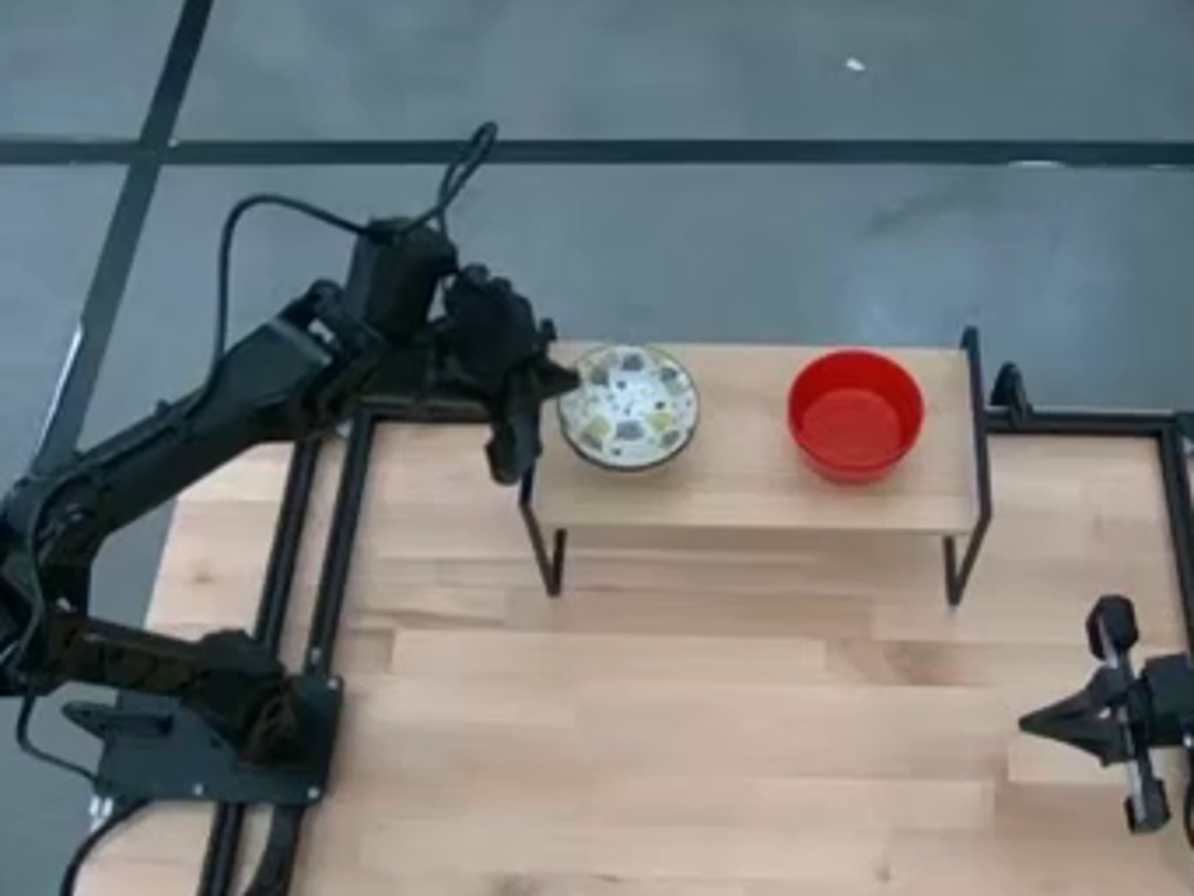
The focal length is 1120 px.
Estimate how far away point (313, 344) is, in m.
0.767
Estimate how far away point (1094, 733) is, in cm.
87.4
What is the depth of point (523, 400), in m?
0.895
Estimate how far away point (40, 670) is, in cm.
69.5
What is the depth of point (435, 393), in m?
0.858
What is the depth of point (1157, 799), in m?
0.836
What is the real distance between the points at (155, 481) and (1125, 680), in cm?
71.2
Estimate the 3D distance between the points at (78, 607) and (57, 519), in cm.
6.0
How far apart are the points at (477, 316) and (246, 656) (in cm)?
34.0
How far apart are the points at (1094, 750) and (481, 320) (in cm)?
58.9
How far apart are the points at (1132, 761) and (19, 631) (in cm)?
78.1
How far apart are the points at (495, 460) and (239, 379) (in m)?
0.198
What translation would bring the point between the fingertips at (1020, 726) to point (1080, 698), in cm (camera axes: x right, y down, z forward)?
4.5, -2.4, -1.1
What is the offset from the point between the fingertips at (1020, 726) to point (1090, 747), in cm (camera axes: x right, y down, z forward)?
5.7, 1.7, 0.2
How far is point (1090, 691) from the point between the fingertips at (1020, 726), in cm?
6.1
